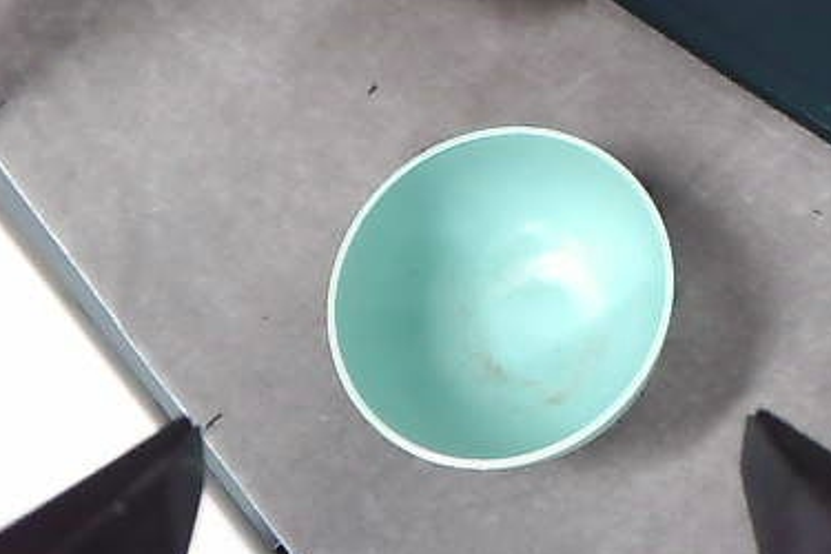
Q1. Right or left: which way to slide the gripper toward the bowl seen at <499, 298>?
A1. Right.

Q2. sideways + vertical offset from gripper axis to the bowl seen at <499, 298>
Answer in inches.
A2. 0.4 in right / 3.9 in down.

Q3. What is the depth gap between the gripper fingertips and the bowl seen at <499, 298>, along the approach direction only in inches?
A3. 9.5 in.

